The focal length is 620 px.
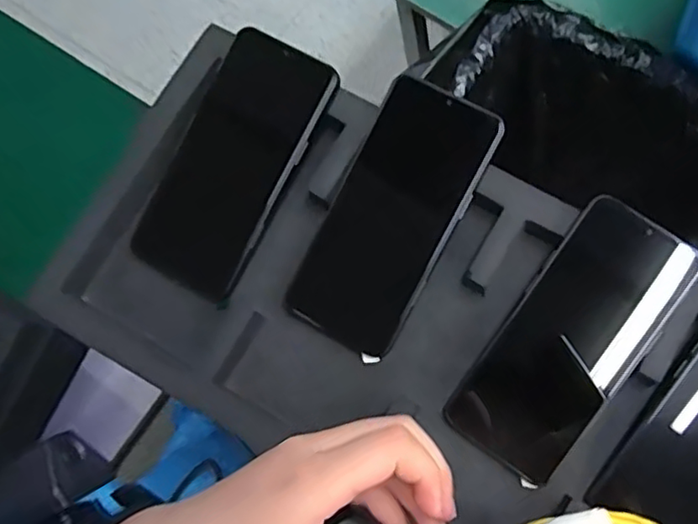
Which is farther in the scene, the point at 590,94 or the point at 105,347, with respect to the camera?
the point at 590,94

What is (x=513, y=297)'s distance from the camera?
38.2 centimetres

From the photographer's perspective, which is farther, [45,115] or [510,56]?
[45,115]

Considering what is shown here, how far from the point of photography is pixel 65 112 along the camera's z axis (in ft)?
2.72

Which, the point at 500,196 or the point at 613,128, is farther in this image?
the point at 613,128

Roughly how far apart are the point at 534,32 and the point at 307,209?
1.041 feet

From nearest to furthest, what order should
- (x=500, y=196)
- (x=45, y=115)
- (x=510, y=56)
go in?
1. (x=500, y=196)
2. (x=510, y=56)
3. (x=45, y=115)

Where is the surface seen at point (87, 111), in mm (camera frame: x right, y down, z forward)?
(-306, -175, 825)

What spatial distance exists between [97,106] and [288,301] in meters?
0.53

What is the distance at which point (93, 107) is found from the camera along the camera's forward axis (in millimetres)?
825

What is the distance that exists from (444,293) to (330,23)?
1.10 meters

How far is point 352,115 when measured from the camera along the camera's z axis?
0.41 meters

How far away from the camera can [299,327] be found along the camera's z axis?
1.322 ft

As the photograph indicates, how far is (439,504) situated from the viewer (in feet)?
0.82

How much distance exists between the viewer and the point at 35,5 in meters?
1.50

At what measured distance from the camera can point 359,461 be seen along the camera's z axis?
24.1 centimetres

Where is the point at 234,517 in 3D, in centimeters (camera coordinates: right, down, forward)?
(-4.4, 10.2, 24.5)

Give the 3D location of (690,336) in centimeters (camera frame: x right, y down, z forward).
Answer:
(20.3, 4.4, 34.1)

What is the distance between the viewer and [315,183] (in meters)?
0.41

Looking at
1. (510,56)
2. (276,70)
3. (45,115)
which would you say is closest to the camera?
(276,70)

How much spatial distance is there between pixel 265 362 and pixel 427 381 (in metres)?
0.10

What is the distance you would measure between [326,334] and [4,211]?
56.2cm

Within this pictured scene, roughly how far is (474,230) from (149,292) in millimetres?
217
